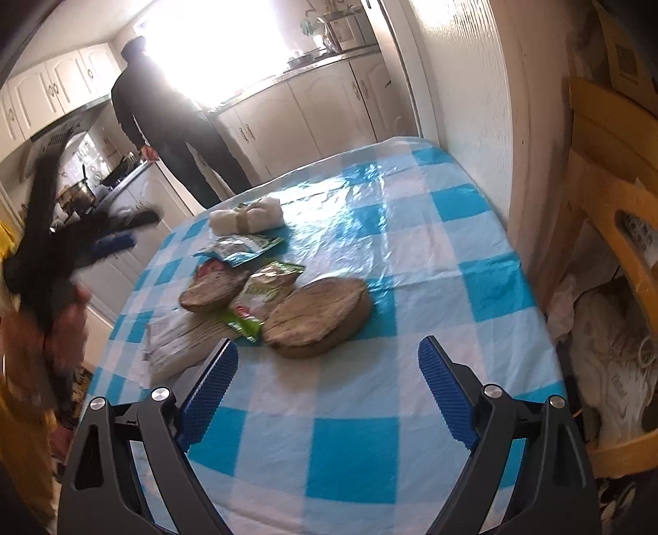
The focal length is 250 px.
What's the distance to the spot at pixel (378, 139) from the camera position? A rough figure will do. approx. 155 centimetres
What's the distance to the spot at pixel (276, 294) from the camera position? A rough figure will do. approx. 22 centimetres
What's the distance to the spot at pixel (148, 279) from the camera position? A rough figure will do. approx. 39 centimetres
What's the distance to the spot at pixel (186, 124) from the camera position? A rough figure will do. approx. 109 centimetres
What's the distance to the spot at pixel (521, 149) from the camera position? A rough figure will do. approx. 15 centimetres
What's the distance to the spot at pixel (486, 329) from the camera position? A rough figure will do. approx. 14 centimetres
